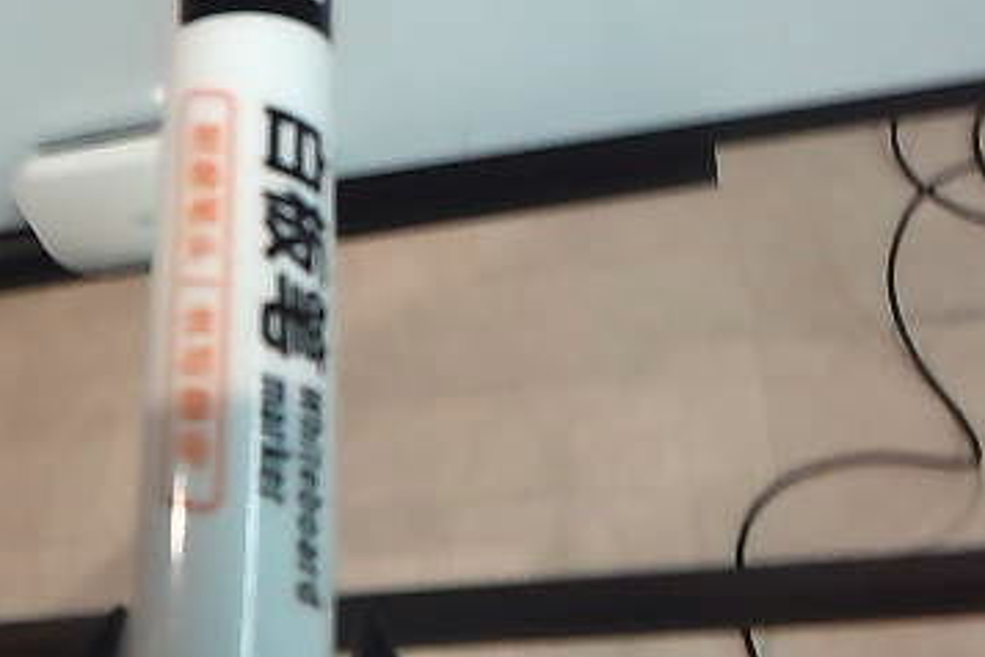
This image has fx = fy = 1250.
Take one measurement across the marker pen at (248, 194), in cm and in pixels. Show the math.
Physical size ~ 1.4 cm
Opposite edges: (161, 192), (332, 196)
Size in pixels = sqrt((332 - 161)**2 + (196 - 192)**2) = 171 px
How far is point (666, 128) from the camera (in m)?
0.52
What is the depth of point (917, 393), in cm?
117.2
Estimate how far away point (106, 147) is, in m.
0.54
